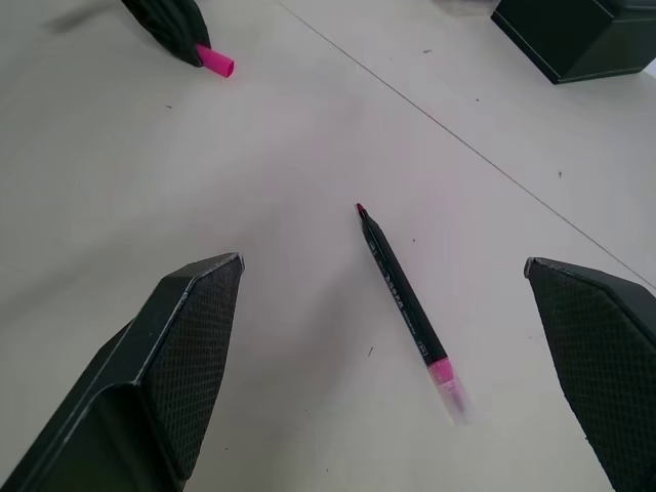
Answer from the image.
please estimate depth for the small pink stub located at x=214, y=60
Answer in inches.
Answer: approx. 10.8in
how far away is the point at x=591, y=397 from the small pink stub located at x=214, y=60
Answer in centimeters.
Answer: approx. 28.1cm
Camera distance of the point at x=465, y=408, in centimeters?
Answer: approx. 20.1cm
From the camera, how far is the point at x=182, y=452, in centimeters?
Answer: approx. 6.6cm
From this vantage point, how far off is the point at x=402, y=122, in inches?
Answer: approx. 12.7in
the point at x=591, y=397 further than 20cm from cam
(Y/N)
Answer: N
